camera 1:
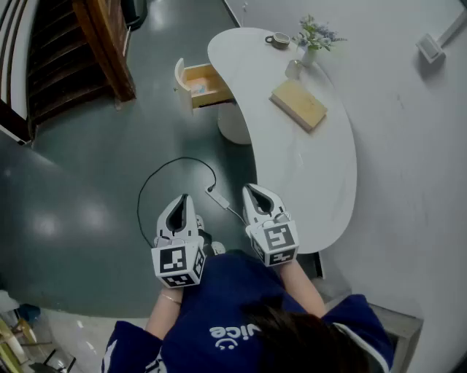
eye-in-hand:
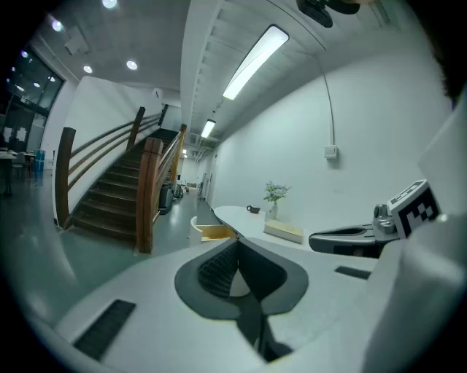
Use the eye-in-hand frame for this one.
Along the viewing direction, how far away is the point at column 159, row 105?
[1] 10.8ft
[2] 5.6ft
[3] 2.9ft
[1] 10.8ft
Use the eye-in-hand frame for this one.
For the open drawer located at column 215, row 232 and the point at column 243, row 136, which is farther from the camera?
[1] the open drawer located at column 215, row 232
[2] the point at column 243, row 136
[2] the point at column 243, row 136
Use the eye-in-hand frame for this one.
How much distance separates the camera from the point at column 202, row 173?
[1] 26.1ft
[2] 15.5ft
[2] 15.5ft
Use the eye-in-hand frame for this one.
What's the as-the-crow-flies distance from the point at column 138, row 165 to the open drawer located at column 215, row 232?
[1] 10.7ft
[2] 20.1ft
[1] 10.7ft
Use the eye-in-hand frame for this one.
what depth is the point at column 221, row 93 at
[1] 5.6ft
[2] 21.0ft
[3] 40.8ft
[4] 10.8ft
[1] 5.6ft
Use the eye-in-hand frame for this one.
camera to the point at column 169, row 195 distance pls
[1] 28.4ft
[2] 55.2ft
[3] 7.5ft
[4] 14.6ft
[3] 7.5ft
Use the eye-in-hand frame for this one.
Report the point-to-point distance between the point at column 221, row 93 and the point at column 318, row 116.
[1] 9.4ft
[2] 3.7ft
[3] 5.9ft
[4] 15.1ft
[3] 5.9ft
